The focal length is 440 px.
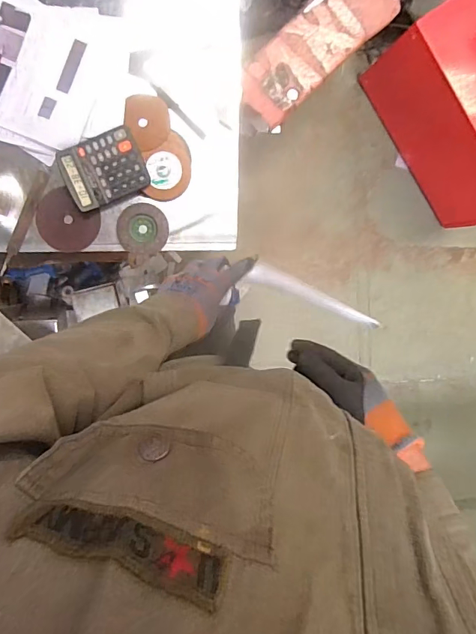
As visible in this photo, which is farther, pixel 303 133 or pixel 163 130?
pixel 303 133

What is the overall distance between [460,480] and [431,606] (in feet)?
5.413

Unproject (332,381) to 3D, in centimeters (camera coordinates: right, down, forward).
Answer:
(10.8, 7.5, 54.3)

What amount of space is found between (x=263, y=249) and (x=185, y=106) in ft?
2.371

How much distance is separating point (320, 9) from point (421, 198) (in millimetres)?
653

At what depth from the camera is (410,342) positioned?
1560 millimetres

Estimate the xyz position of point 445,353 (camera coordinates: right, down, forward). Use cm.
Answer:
(68.0, 11.7, 157.6)

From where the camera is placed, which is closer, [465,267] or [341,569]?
[341,569]

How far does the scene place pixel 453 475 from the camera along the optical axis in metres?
1.676

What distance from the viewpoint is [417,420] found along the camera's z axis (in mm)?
1589

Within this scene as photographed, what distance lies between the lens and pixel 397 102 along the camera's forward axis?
129.9 cm

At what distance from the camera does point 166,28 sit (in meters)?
0.752

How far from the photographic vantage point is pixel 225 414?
0.316 metres

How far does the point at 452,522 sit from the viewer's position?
0.461 metres

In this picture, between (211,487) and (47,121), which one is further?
(47,121)

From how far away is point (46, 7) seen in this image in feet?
2.322

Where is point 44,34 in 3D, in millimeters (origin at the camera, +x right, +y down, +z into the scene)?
(-339, -494, 709)

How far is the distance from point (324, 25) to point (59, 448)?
1190 mm

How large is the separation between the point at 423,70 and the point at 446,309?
0.735m

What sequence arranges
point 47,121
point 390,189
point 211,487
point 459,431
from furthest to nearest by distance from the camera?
point 459,431 → point 390,189 → point 47,121 → point 211,487

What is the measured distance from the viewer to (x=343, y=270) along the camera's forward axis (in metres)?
1.488

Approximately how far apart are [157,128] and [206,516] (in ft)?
2.348

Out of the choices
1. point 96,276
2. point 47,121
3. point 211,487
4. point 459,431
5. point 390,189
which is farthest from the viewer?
point 459,431
